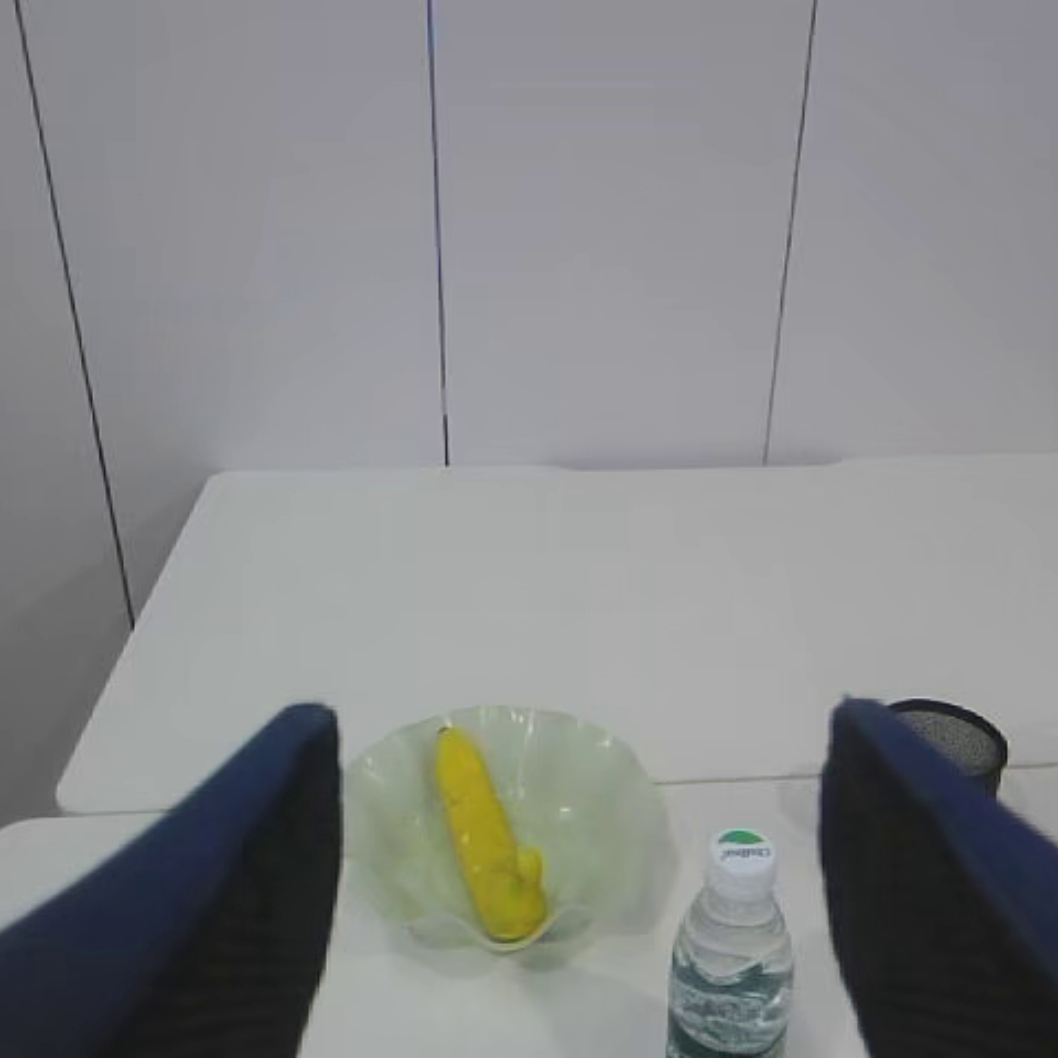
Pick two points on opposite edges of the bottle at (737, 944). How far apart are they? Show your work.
Physical span: about 5.5 cm
Edge pixels: (675, 942), (791, 946)
Span in pixels = sqrt((791 - 675)^2 + (946 - 942)^2) = 116 px
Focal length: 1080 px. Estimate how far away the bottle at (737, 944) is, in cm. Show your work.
Depth = focal length * physical span / span in pixels = 1080 * 5.5 / 116 = 51.2 cm
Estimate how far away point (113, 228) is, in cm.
117.6
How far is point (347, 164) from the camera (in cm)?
117.1
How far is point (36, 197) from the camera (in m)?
1.152
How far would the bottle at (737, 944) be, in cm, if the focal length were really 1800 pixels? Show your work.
Depth = focal length * physical span / span in pixels = 1800 * 5.5 / 116 = 85.3 cm
